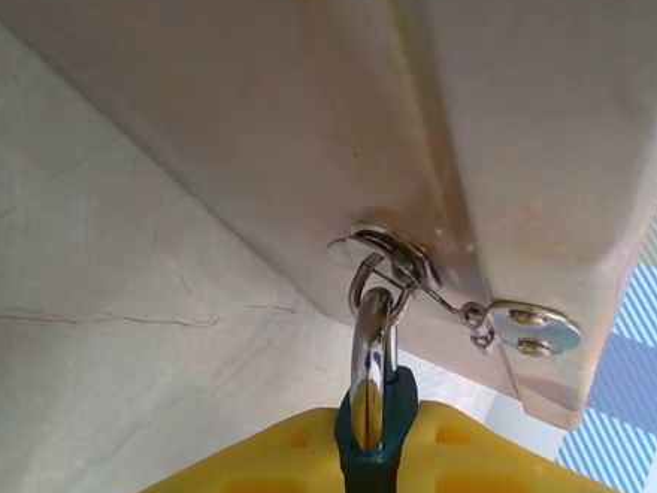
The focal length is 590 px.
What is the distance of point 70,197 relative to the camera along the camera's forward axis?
0.10m

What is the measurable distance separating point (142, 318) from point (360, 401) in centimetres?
6.3

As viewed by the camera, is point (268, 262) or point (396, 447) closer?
point (396, 447)

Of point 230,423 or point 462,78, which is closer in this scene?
point 462,78

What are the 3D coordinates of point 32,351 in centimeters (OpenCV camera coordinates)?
(-5.2, 1.8, 10.7)

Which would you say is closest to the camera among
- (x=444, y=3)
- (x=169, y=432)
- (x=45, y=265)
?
(x=444, y=3)

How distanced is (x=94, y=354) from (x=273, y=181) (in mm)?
54

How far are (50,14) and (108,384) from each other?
0.255ft

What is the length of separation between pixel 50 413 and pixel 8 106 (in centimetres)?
5.9

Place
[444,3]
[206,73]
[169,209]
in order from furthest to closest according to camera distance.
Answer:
[169,209]
[206,73]
[444,3]

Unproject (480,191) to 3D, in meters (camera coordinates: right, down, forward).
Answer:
(0.018, -0.006, 0.067)

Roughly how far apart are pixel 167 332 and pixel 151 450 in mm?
32

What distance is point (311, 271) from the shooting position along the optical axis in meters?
0.14

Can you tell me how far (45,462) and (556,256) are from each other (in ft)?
0.34

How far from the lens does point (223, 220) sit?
0.451ft

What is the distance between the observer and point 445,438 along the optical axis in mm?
80

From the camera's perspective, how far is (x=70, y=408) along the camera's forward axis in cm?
11.9

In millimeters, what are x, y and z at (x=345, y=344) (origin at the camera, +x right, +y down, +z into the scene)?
(7, 37, 225)

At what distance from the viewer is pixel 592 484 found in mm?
66

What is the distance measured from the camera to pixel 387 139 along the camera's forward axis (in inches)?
2.59

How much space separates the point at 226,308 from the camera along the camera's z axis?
0.15 m

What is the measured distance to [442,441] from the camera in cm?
8.0

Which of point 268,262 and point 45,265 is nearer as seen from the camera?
point 45,265
